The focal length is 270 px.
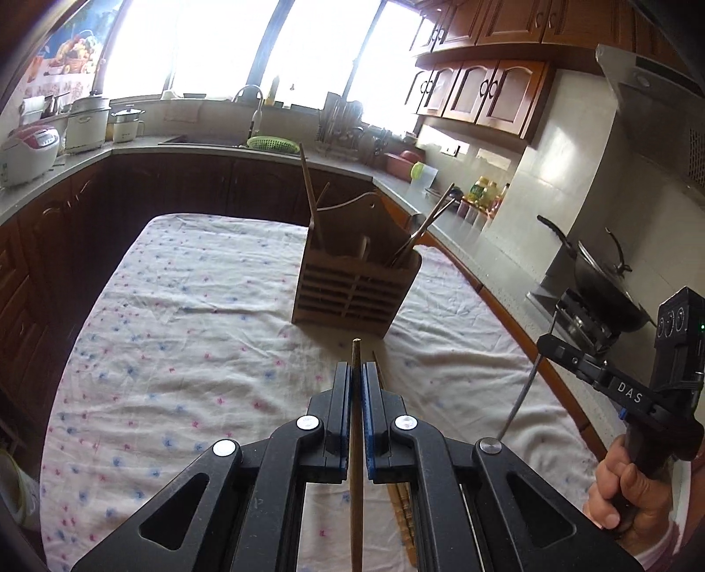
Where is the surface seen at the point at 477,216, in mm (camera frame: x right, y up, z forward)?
(543, 382, 1100)

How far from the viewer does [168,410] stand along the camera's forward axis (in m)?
0.206

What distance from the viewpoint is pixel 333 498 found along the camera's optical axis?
0.652 feet

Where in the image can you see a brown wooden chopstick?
[357, 462]

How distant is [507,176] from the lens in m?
1.125

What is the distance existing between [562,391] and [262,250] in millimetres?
669

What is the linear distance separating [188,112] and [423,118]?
173.2 centimetres

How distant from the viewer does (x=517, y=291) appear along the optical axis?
2.065 feet

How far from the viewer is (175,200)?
1063 mm

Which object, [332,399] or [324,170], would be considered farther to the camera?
[324,170]

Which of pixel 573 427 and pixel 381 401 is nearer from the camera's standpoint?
pixel 381 401

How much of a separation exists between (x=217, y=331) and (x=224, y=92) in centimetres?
179.0

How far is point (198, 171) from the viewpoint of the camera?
3.351 feet

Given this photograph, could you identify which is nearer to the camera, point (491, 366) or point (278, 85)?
point (491, 366)

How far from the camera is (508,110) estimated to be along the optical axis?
2.604ft

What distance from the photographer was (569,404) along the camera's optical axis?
1.283ft

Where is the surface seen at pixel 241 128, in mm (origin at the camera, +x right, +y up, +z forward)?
(-724, 1078, 1329)

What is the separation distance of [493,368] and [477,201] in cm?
104.4
